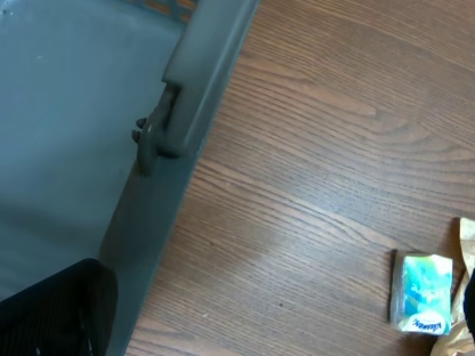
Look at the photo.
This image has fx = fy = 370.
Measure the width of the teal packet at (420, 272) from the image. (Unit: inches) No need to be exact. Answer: 2 inches
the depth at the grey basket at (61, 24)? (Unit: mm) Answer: 348 millimetres
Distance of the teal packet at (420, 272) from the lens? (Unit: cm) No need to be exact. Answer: 35 centimetres
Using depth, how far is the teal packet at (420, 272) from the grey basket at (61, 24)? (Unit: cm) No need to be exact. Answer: 42 centimetres
